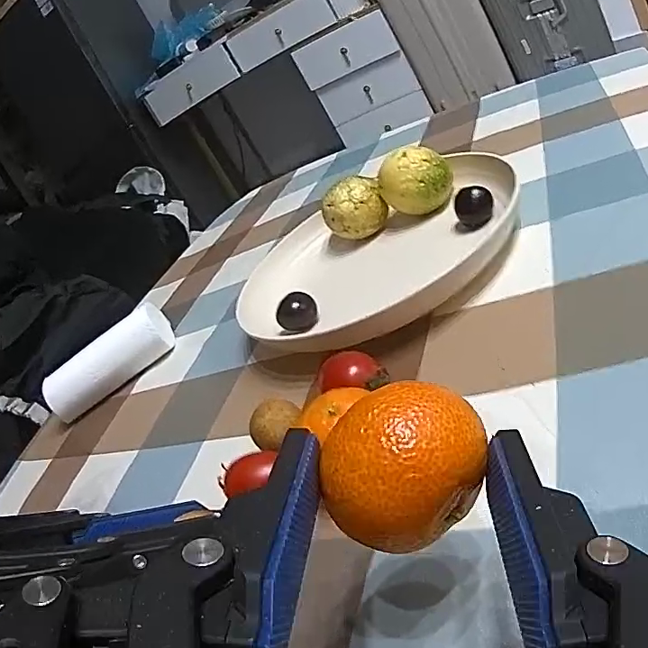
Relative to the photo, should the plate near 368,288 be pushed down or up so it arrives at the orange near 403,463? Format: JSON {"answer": "down"}
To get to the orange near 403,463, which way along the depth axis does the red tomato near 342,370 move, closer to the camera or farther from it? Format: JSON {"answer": "closer"}
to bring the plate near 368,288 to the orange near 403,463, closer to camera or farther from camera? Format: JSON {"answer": "closer"}
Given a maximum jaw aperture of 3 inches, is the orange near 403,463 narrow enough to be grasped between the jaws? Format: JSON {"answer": true}
